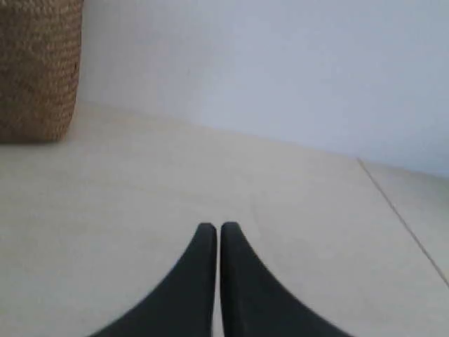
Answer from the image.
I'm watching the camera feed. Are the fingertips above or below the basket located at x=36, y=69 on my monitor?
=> below
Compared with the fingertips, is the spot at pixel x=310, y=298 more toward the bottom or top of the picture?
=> bottom
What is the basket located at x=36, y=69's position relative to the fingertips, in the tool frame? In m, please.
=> left: 0.237, up: 0.017 and forward: 0.360
